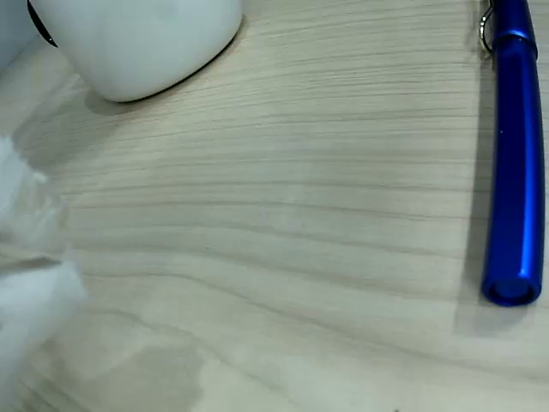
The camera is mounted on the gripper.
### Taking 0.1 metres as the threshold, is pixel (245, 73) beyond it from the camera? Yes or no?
yes

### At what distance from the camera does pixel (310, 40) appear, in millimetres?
Estimated at 182 millimetres.

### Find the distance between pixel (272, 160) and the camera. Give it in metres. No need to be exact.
About 0.14 metres.

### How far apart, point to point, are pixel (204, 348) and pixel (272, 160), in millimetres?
Roughly 57 millimetres.

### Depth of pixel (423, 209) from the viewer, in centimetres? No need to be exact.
Around 11 centimetres.

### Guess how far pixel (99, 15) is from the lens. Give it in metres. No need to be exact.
Roughly 0.16 metres.

